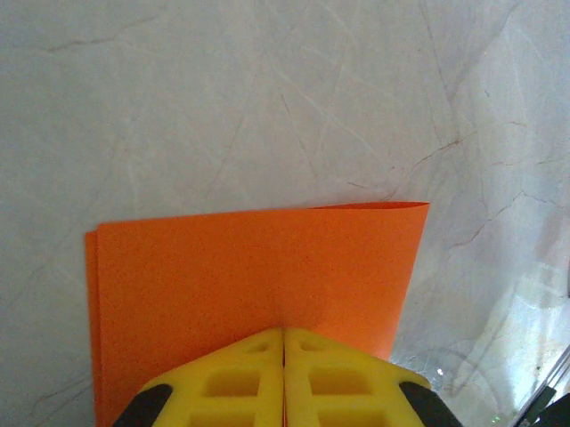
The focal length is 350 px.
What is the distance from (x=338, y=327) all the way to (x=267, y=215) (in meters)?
0.048

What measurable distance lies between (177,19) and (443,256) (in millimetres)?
129

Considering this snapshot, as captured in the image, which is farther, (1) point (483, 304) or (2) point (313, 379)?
(1) point (483, 304)

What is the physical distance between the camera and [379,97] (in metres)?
0.092

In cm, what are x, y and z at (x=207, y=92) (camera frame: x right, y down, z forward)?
(-1.3, -2.2, 6.3)

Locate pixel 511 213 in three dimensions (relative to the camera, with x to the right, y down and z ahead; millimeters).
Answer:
(118, -1, 177)

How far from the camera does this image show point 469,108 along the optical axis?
12.2cm

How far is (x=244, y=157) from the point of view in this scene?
0.072 metres

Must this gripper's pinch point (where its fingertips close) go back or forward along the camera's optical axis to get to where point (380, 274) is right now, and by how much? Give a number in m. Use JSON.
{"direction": "forward", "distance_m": 0.018}

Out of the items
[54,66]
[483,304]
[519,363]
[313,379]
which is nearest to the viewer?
[54,66]

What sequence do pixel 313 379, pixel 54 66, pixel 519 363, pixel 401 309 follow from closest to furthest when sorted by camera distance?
1. pixel 54 66
2. pixel 313 379
3. pixel 401 309
4. pixel 519 363

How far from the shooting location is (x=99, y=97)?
0.053m

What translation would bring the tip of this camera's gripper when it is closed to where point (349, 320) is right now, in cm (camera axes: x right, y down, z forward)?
(2.1, -0.3, 1.5)

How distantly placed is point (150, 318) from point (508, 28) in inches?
5.84

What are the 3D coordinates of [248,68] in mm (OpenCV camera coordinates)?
(-6, -28, 67)

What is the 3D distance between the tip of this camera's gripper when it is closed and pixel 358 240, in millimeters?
36

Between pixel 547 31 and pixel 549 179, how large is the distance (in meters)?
0.091

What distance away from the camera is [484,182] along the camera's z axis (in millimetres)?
147

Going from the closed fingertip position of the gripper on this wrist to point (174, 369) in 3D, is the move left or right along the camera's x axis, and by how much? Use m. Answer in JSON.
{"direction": "left", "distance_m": 0.022}

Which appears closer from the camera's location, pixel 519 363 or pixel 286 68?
pixel 286 68

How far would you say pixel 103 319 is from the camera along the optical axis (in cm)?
6.2

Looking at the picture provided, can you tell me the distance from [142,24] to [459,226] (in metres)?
0.135

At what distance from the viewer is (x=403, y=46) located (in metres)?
0.092

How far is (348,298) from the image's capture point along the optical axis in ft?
0.340

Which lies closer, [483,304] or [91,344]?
[91,344]

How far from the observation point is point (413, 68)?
97 mm
